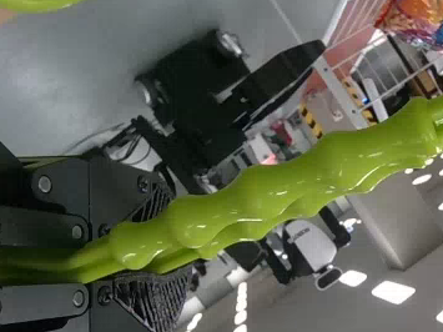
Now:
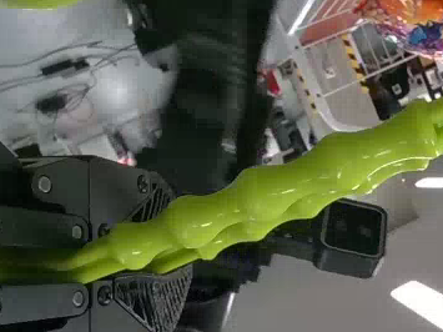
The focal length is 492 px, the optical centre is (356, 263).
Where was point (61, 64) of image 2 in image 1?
[89, 151]
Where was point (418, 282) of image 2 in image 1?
out of view
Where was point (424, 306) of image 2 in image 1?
out of view
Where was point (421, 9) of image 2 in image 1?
out of view
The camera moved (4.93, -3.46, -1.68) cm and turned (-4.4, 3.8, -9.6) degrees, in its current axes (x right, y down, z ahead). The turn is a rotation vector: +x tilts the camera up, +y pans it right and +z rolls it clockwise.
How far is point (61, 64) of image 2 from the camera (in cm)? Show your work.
Match in image 1: (89, 151)
Lens distortion: small
Without the rotation = (89, 151) rotated by (4.4, -3.8, 9.6) degrees = (65, 56)
Shift in y = 56 − 64 = -8 px, too small to triangulate
Depth by eye ≈ 307.9 cm
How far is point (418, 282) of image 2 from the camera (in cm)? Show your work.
Match in image 1: out of view, so can't triangulate
Depth by eye ≈ 424.7 cm
